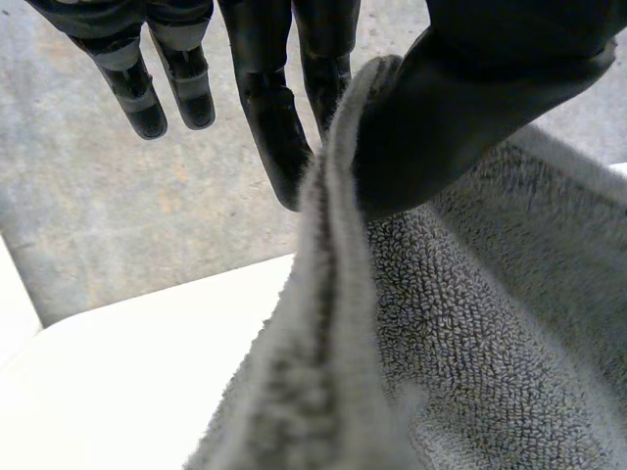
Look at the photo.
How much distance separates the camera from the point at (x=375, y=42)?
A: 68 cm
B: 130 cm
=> A
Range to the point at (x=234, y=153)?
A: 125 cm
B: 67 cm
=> B
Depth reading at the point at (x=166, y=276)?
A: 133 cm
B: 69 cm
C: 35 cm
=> B
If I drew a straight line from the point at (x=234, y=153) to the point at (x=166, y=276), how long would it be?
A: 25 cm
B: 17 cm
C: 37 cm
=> A
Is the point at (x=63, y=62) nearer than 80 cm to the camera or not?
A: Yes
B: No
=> A
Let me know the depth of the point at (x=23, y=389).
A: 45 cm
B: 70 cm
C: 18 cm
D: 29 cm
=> A
